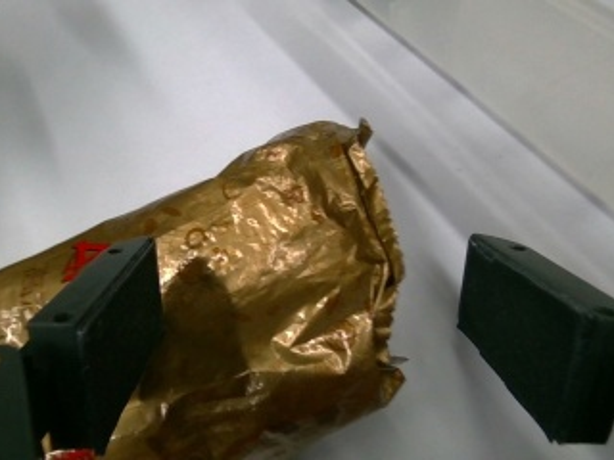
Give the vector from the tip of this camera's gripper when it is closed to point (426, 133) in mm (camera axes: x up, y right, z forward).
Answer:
(36, 37, 19)

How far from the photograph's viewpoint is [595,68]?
0.126m

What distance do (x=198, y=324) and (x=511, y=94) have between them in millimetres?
110

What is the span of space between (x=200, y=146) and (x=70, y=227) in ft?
0.189

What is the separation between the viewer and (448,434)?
3.98 inches

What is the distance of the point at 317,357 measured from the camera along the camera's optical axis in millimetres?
73

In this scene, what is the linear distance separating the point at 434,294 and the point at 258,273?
0.183 ft

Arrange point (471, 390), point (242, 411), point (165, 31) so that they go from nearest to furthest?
point (242, 411), point (471, 390), point (165, 31)

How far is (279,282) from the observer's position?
3.07 inches

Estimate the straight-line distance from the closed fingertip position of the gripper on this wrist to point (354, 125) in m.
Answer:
0.050

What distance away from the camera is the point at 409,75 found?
0.141m

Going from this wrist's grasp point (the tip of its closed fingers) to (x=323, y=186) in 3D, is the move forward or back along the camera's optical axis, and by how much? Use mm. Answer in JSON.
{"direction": "back", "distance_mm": 28}

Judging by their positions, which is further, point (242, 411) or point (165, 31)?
point (165, 31)

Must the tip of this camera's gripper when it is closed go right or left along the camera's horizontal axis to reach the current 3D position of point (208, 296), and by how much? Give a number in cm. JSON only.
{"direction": "left", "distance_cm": 1.9}

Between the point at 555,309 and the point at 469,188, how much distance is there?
0.062m

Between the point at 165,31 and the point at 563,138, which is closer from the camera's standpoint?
the point at 563,138

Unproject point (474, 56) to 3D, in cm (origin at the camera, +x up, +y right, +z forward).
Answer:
(5.4, 5.2, 13.3)

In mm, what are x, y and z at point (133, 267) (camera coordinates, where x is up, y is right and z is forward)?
(-7, -31, 71)

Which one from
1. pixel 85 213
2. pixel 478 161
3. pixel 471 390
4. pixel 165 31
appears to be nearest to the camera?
pixel 471 390

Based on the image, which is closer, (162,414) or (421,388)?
(162,414)

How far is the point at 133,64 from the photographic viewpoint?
175 millimetres

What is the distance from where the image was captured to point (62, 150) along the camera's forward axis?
0.165 metres

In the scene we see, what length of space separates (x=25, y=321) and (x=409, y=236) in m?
0.101

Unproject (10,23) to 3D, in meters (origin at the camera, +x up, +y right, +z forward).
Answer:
(0.110, -0.158, 0.209)

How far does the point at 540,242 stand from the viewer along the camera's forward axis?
0.370 feet

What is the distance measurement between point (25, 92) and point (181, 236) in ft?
0.521

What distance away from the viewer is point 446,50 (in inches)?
5.33
